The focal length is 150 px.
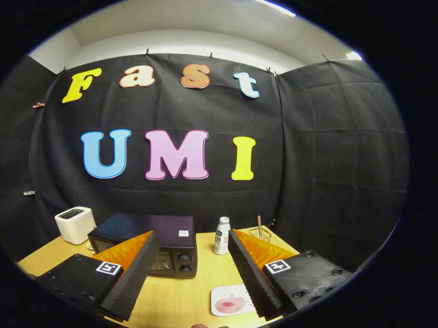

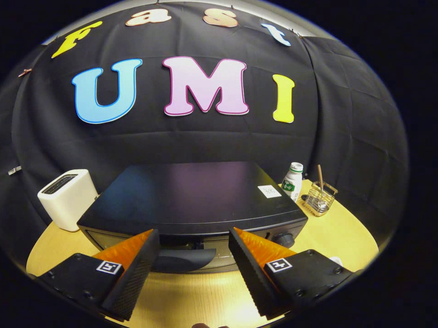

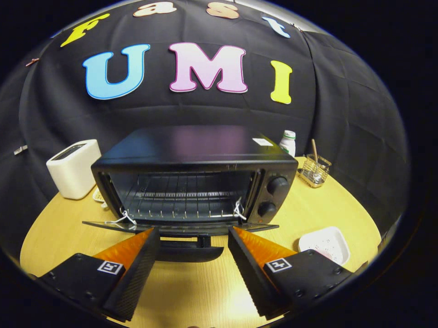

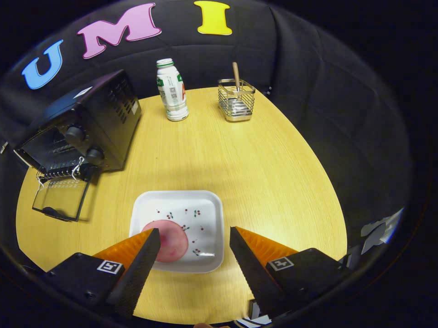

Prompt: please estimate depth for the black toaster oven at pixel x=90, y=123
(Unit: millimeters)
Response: 164

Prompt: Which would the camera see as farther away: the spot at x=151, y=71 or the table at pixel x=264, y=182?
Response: spot at x=151, y=71

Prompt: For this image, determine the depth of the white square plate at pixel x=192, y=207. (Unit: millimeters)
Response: 237

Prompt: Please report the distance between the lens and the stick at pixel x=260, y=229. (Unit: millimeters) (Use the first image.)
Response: 597

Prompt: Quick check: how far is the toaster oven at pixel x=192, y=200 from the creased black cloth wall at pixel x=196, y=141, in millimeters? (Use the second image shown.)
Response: 451

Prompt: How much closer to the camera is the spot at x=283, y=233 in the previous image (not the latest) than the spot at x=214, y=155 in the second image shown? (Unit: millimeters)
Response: 374

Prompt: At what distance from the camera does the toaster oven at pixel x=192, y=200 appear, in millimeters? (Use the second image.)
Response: 204

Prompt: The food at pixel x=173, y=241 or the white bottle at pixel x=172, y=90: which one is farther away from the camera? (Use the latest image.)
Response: white bottle

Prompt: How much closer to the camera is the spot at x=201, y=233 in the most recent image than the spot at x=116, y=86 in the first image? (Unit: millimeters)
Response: 464

